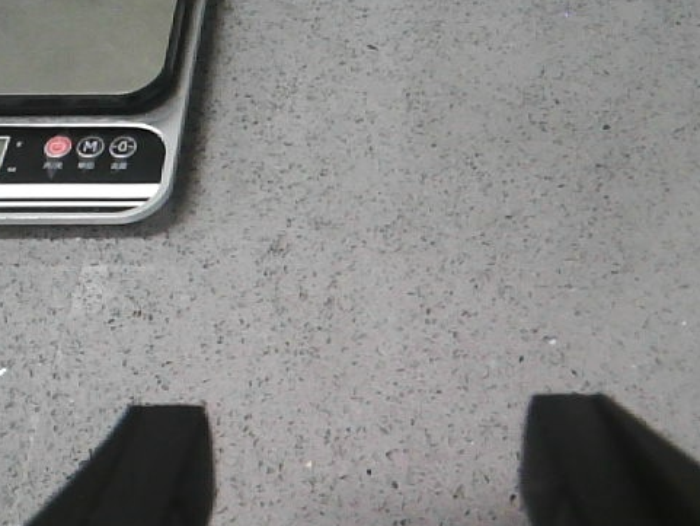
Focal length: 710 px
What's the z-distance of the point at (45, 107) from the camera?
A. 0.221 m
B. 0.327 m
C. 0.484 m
B
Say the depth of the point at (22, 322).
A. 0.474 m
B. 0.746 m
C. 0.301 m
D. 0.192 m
C
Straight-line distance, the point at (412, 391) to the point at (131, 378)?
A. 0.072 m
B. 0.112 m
B
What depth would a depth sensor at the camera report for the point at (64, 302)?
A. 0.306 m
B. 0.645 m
A
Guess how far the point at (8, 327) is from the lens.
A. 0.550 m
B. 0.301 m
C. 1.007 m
B
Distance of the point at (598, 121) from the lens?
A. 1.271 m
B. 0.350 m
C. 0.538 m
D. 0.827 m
B
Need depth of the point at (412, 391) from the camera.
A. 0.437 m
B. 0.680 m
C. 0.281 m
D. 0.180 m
C
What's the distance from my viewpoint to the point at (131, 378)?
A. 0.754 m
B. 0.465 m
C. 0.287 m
C
